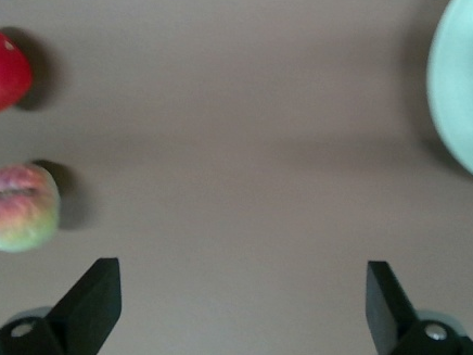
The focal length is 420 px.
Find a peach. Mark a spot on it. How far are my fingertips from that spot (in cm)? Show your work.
Where the fingertips would meet: at (247, 270), depth: about 16.4 cm
Peach: at (15, 203), depth: about 37.3 cm
Ahead = object depth - fingertip depth = 37.3 - 16.4 = 20.9 cm
Right of the fingertips: about -22.2 cm
Down from the fingertips: about 1.7 cm
Total distance = sqrt(ahead^2 + right^2 + down^2) = sqrt(20.9^2 + (-22.2)^2 + 1.7^2) = 30.5 cm
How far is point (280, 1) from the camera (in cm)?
34.6
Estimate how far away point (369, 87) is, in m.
0.359
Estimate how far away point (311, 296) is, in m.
0.435
